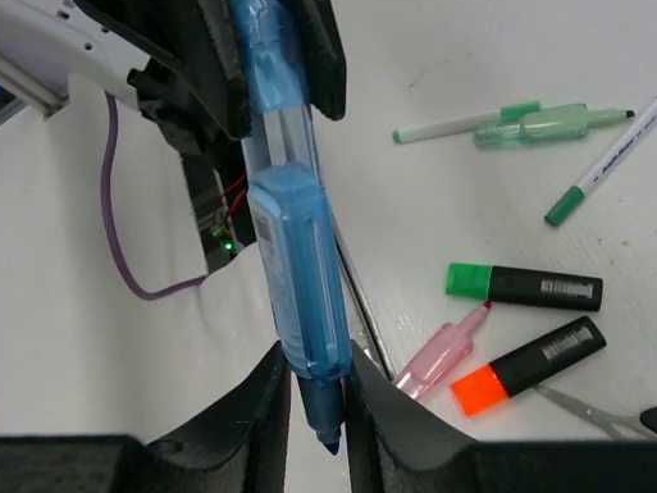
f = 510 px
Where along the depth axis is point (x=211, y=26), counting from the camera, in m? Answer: The camera is separated from point (x=211, y=26) by 0.082 metres.
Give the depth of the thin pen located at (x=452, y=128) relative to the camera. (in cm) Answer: The estimated depth of the thin pen located at (x=452, y=128) from the camera is 43.5 centimetres.
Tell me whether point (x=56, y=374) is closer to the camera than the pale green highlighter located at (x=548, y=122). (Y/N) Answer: N
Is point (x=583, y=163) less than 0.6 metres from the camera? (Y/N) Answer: Y
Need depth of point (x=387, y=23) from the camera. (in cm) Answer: Measured from the camera, point (x=387, y=23) is 51.5 centimetres away.
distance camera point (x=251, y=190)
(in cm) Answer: The camera sees point (x=251, y=190) at a depth of 10.4 centimetres.
